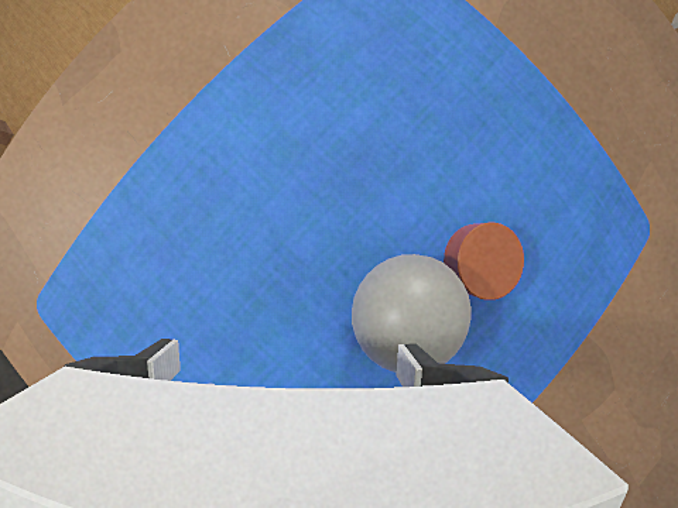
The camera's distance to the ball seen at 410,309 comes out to 172 millimetres.
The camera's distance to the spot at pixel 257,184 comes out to 228 millimetres.
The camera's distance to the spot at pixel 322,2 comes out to 225 millimetres.
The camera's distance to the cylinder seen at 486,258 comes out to 213 millimetres.
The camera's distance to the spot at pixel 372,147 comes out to 232 millimetres.
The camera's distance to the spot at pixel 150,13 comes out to 217 millimetres.
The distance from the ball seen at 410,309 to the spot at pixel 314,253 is 82 millimetres.
